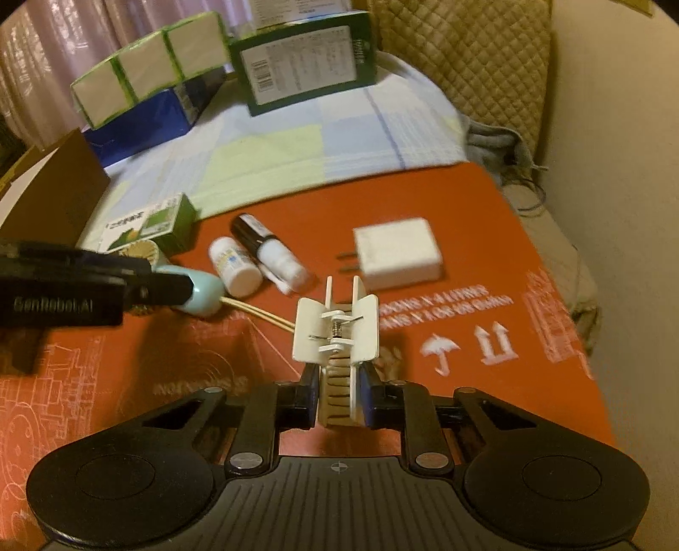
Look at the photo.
Operator: What's the range from the camera to the surface at (x=172, y=392) in m?
Robot: 0.198 m
Operator: Work out how far the surface at (x=369, y=355) is from the surface at (x=549, y=131). (Unit: m)
Robot: 0.865 m
Operator: Give an estimate of the distance between the surface at (x=301, y=87) and the surface at (x=81, y=321). (Unit: m)
Robot: 0.436 m
Operator: Using depth, how far is the surface at (x=172, y=392) from the surface at (x=322, y=127) in m?
Robot: 0.330 m
Operator: I'm trying to figure out if the surface at (x=549, y=131) or the surface at (x=307, y=110) is closer to the camera. Which?
Robot: the surface at (x=307, y=110)
Operator: which is nearer, the surface at (x=301, y=87) or the surface at (x=81, y=321)
Robot: the surface at (x=81, y=321)
Operator: So how far away from us is the surface at (x=369, y=355) in this picture in m?
Robot: 0.128 m
